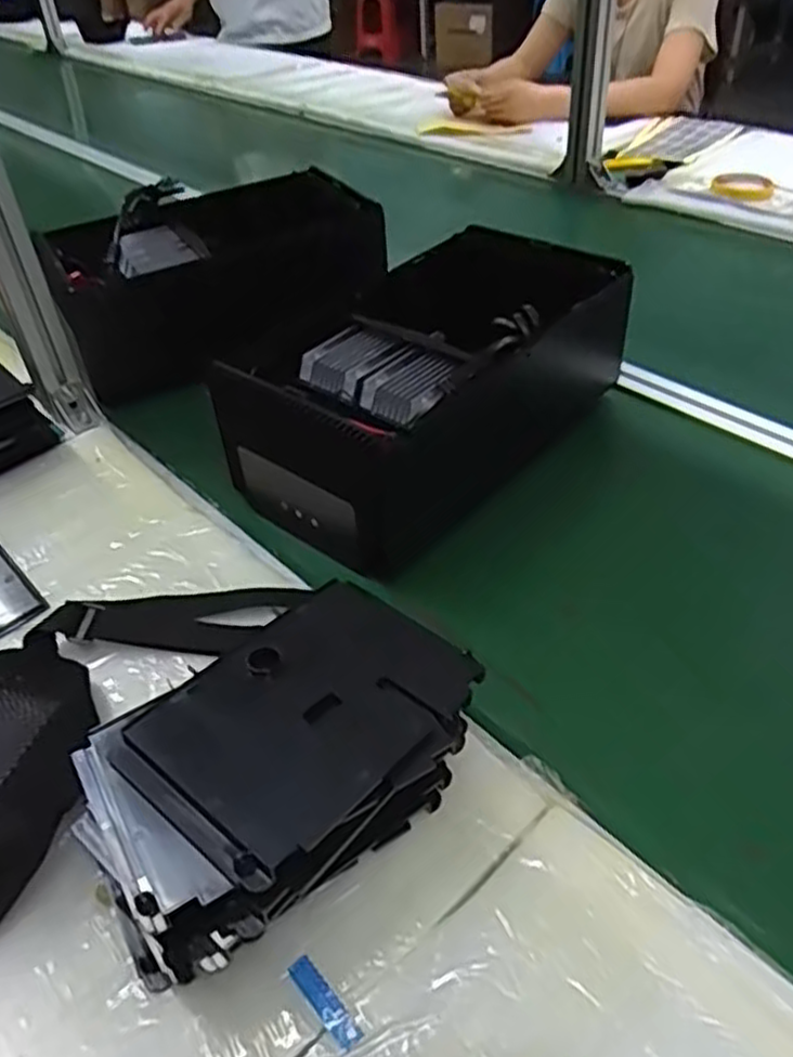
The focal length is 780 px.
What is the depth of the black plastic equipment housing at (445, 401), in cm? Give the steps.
Endpoints: (232, 481), (632, 271)
True span ≈ 40.6 cm
Span in the image = √((632 − 232)² + (481 − 271)²) = 452 px
Distance = focal length × true span / span in the image = 780 × 40.6 / 452 = 70.1 cm
